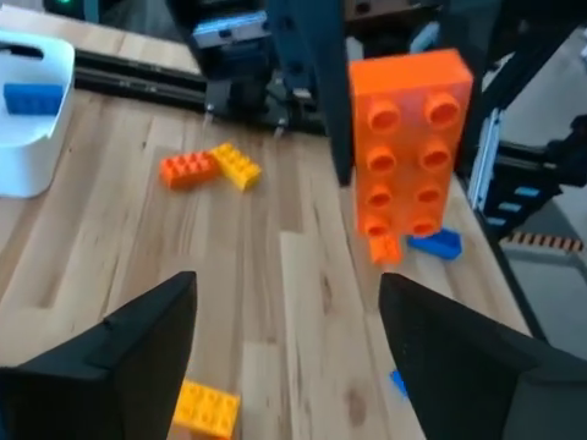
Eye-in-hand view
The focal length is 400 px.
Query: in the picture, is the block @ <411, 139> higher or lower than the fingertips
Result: Higher.
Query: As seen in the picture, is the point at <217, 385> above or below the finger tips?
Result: Below.
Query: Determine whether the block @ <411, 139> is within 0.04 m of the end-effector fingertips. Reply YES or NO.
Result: NO.
